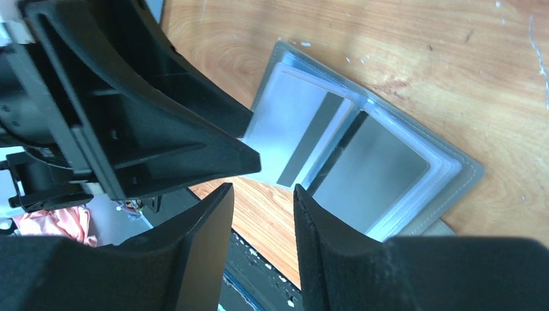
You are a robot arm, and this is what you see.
The lateral move that lines the hand up with the card holder seen at (338,142) is 5.3 centimetres right.
The approach depth from the fingertips to the card holder seen at (338,142) is about 5.2 centimetres.
